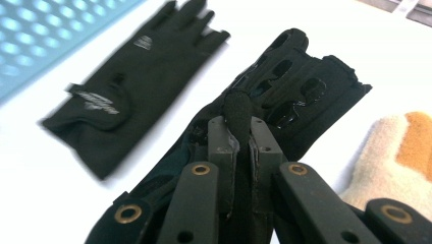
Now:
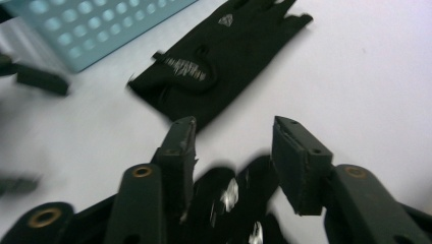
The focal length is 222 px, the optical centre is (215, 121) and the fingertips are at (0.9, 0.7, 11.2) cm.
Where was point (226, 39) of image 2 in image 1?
[142, 65]
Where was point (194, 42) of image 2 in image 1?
[110, 71]
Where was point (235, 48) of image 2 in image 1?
[151, 75]
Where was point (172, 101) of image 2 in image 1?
[86, 138]
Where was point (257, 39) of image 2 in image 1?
[173, 63]
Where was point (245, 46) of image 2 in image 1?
[160, 72]
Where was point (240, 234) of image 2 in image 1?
out of view
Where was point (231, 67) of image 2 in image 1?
[145, 97]
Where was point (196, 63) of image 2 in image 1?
[110, 96]
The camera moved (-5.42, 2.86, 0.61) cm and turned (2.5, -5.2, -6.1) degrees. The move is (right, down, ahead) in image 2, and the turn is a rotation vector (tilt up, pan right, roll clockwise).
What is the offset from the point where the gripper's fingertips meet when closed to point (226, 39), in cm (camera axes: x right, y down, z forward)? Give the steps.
Match in image 1: (142, 65)
Lens distortion: small
With the camera's turn undone = (142, 65) rotated by (-2.5, 5.2, 6.1) degrees = (170, 70)
Parallax in x = 170 - 226 = -56 px
Pixels from centre = 170 - 215 = -45 px
Depth = (focal length * move right - pixels from centre * move ahead) / parallax = (222 * (-5.42) - (-45) * 0.61) / (-56) = (-1203.24 - (-27.45)) / (-56) = -1175.79 / (-56) = 21.0 cm
Right of the camera = (x - centre x) * depth / focal length = (226 - 215) * 21.0 / 222 = 1.0 cm
Down from the camera = (y - centre y) * depth / focal length = (39 - 121) * 21.0 / 222 = -7.8 cm
Offset = (right, down, depth) - fingertips = (1.0, -7.8, 21.0) - (0.9, 0.7, 11.2) = (0.1, -8.5, 9.8) cm
Between the fingers? no
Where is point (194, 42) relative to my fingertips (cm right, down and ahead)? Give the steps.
Match in image 1: (110, 71)
Lens distortion: small
With the camera's turn undone = (110, 71) rotated by (-2.5, 5.2, 6.1) degrees = (140, 73)
Parallax in x = 140 - 194 = -54 px
Pixels from centre = 140 - 215 = -75 px
Depth = (focal length * move right - pixels from centre * move ahead) / parallax = (222 * (-5.42) - (-75) * 0.61) / (-54) = (-1203.24 - (-45.75)) / (-54) = -1157.49 / (-54) = 21.4 cm
Right of the camera = (x - centre x) * depth / focal length = (194 - 215) * 21.4 / 222 = -2.0 cm
Down from the camera = (y - centre y) * depth / focal length = (42 - 121) * 21.4 / 222 = -7.6 cm
Offset = (right, down, depth) - fingertips = (-2.0, -7.6, 21.4) - (0.9, 0.7, 11.2) = (-2.9, -8.3, 10.2) cm
Between the fingers? no
